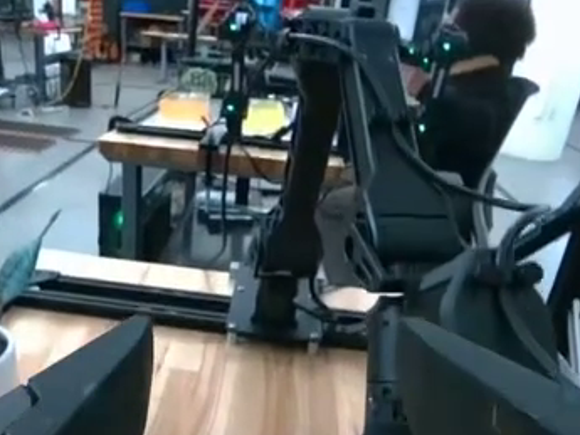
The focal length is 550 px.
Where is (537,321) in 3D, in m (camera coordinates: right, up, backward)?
(0.138, -0.059, -0.317)

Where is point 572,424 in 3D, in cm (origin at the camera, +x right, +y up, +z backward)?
(3.4, -2.5, -6.7)

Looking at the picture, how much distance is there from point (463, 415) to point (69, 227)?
3.139 meters

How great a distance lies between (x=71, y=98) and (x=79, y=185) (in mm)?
1843

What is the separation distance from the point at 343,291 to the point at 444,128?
45.9 cm

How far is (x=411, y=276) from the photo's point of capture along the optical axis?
0.367m

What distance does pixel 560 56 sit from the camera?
16.171 ft

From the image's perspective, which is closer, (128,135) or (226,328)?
(226,328)

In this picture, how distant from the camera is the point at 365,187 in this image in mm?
396

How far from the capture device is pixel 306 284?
74.5 centimetres

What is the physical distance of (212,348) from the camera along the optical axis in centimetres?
70.5

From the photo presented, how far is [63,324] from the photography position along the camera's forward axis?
0.707 meters

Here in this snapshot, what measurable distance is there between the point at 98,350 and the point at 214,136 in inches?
68.39

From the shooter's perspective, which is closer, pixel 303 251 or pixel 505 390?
pixel 505 390

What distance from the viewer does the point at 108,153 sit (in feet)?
5.691

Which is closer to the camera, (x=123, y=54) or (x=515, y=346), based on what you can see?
(x=515, y=346)

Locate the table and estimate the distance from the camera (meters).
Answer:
(199, 155), 1.734 meters

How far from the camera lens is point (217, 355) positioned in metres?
0.694
